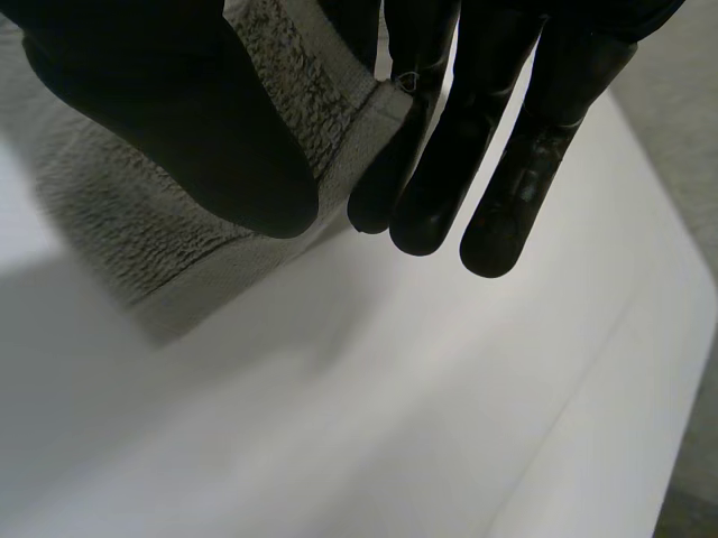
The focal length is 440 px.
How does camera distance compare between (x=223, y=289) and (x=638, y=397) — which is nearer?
(x=223, y=289)

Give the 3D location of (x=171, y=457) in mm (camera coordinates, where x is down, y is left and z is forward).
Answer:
(70, 67, 159)

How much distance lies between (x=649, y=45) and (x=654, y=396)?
43.1cm

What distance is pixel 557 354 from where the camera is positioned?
0.32 metres

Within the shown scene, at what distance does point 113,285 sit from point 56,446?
0.184 ft

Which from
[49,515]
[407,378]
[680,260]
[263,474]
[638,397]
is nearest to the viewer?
[49,515]

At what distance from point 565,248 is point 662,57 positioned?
0.35 meters

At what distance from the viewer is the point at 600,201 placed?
0.45 metres

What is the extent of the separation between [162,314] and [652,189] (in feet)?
2.01

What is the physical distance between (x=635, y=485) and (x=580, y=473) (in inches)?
3.10

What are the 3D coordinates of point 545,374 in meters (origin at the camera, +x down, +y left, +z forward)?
(0.077, -0.133, 0.308)

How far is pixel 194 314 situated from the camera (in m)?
0.18

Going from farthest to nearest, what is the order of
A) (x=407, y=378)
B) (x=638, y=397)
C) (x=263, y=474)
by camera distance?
(x=638, y=397), (x=407, y=378), (x=263, y=474)

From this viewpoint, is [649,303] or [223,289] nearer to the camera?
[223,289]

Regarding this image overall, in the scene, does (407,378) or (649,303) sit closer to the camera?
(407,378)

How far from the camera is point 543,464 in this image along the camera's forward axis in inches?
11.06

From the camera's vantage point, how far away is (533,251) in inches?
13.58

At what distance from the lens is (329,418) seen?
20.1cm

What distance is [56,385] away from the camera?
5.72 inches

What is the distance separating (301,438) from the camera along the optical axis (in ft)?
0.62

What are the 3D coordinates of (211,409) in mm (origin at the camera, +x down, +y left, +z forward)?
(56, 56, 172)

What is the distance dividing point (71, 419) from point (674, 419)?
489 mm

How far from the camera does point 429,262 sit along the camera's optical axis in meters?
0.27
